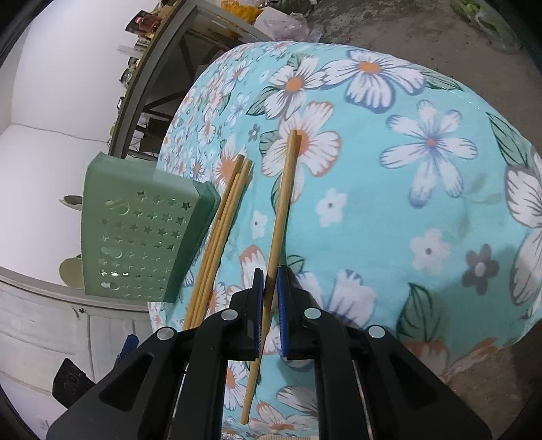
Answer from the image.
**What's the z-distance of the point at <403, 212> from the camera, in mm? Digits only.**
75

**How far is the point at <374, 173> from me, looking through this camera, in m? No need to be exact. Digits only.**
0.09

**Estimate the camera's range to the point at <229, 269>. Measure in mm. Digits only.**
166

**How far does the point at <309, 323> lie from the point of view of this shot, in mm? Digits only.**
75

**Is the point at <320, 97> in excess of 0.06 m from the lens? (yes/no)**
yes

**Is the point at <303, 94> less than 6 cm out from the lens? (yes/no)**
no

